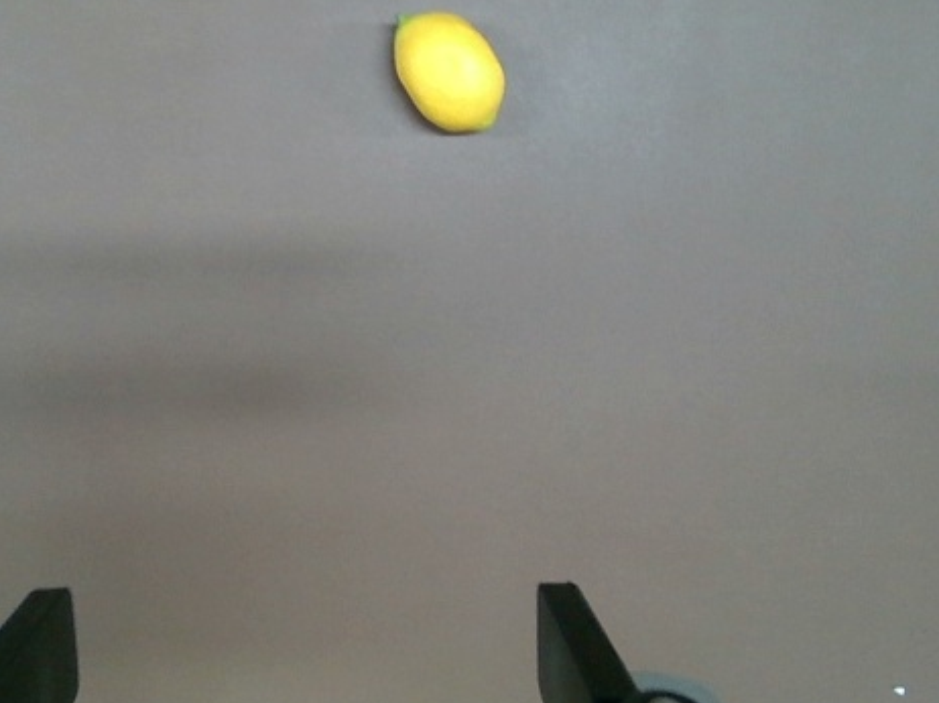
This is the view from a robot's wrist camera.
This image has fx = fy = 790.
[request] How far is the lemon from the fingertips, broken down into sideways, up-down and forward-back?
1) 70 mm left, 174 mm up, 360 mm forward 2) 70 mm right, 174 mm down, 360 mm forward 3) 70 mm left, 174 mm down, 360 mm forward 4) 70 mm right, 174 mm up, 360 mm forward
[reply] 4) 70 mm right, 174 mm up, 360 mm forward
